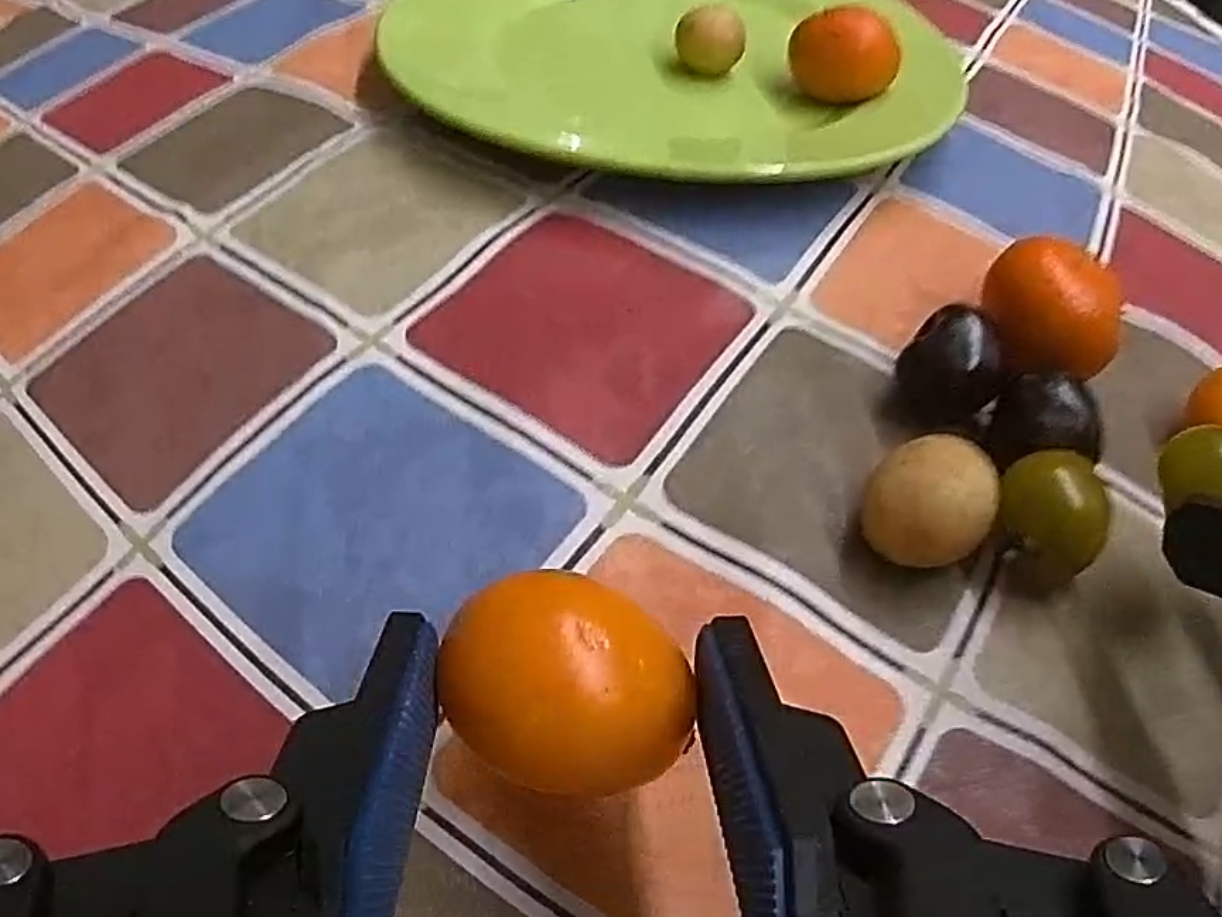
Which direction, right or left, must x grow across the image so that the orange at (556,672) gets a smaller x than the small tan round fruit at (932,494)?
right

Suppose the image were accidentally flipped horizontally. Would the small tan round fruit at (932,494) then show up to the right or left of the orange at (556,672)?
left

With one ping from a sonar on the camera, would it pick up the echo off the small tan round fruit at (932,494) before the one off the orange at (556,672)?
no

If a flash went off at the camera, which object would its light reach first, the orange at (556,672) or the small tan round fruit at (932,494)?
the orange

